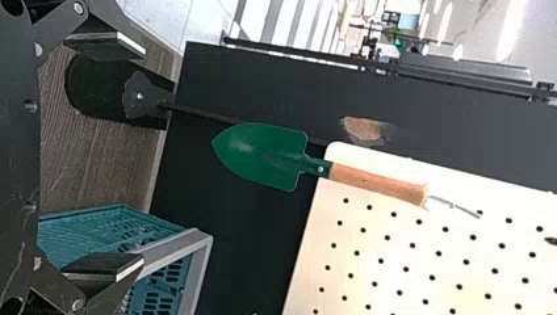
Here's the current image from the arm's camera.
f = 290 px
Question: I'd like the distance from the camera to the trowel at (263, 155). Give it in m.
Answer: It's 0.306 metres away.

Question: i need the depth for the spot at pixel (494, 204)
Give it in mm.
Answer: Approximately 318 millimetres.

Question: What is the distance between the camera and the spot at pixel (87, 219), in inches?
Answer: 14.9 inches, roughly.

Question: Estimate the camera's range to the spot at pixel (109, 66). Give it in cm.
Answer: Roughly 37.2 centimetres from the viewpoint.

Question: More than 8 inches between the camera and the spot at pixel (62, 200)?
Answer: yes

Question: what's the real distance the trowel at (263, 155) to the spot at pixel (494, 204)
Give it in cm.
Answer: Estimated: 26.6 centimetres.

